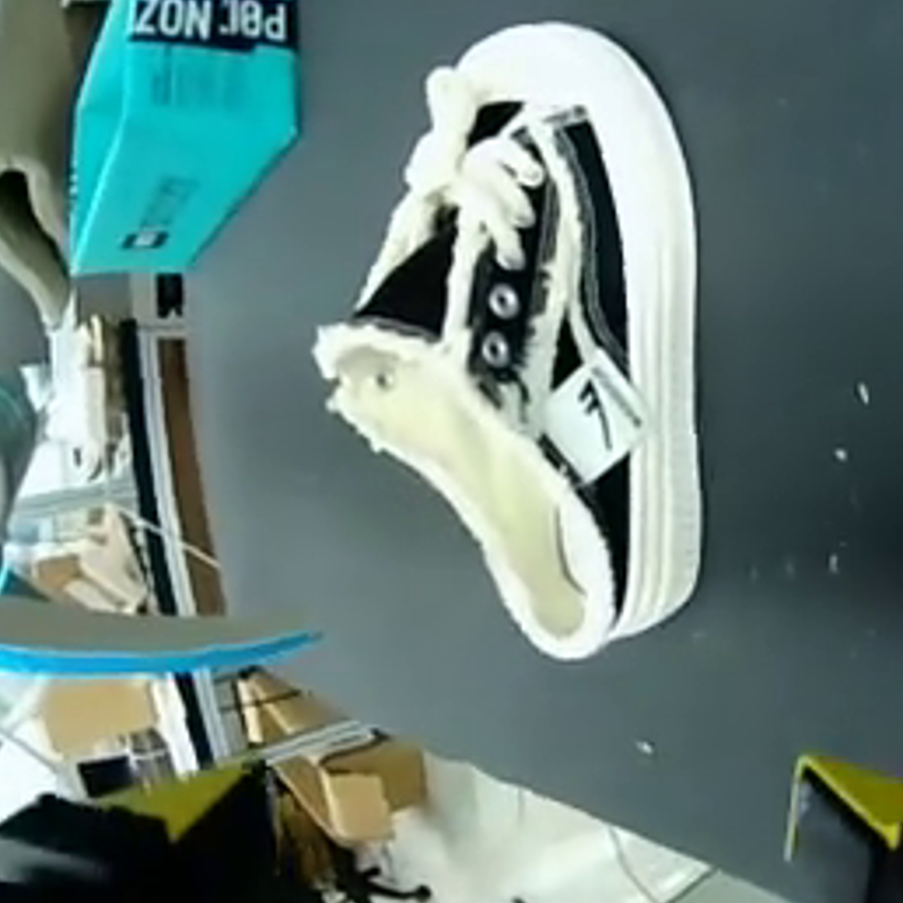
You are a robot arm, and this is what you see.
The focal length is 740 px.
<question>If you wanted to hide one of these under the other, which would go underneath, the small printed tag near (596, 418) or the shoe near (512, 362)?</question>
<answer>The small printed tag.</answer>
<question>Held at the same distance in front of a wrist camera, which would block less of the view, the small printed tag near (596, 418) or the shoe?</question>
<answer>The small printed tag.</answer>
